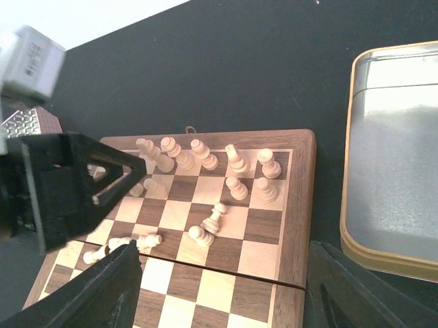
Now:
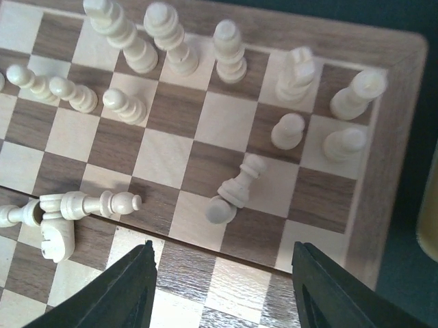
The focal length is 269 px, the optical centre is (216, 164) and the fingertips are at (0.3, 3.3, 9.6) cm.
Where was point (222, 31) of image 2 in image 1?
[193, 143]
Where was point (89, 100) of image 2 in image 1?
[139, 190]
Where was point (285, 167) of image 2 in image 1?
[241, 209]
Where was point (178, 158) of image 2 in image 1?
[183, 213]
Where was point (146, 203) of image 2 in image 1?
[164, 241]
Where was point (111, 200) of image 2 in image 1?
[144, 239]
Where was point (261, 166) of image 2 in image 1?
[221, 207]
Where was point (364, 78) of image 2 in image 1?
[261, 152]
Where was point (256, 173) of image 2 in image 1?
[220, 212]
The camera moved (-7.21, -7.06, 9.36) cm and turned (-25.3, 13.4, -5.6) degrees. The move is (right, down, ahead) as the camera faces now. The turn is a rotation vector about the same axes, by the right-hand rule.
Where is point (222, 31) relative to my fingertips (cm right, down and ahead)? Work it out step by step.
Same point in image 1: (193, 143)
Lens distortion: small
With the camera's turn undone = (193, 143) rotated by (25.3, -13.4, 5.6) degrees = (127, -2)
Shift in x = 127 − 222 = -95 px
Pixels from centre = 127 − 216 = -89 px
Depth = (focal length × move right − pixels from centre × move ahead) / shift = (269 × (-7.21) − (-89) × 9.36) / (-95) = (-1939.49 − (-833.04)) / (-95) = -1106.45 / (-95) = 11.6 cm
Right of the camera = (x − centre x) × depth / focal length = (222 − 216) × 11.6 / 269 = 0.3 cm
Down from the camera = (y − centre y) × depth / focal length = (31 − 164) × 11.6 / 269 = -5.7 cm
Offset = (right, down, depth) − fingertips = (0.3, -5.7, 11.6) − (0.3, 3.3, 9.6) = (0.0, -9.0, 2.0) cm
Between the fingers? no
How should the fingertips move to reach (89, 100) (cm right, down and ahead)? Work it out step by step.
Same point in image 1: (139, 190)
Lens distortion: small
With the camera's turn undone = (139, 190) rotated by (25.3, -13.4, 5.6) degrees = (59, 50)
Shift in y = 50 − 100 = -50 px
Pixels from centre = 50 − 164 = -114 px
Depth = (focal length × move down − pixels from centre × move ahead) / shift = (269 × (-7.06) − (-114) × 9.36) / (-50) = (-1899.14 − (-1067.04)) / (-50) = -832.1 / (-50) = 16.6 cm
Right of the camera = (x − centre x) × depth / focal length = (89 − 216) × 16.6 / 269 = -7.8 cm
Down from the camera = (y − centre y) × depth / focal length = (100 − 164) × 16.6 / 269 = -3.9 cm
Offset = (right, down, depth) − fingertips = (-7.8, -3.9, 16.6) − (0.3, 3.3, 9.6) = (-8.1, -7.2, 7.0) cm
Between the fingers? no
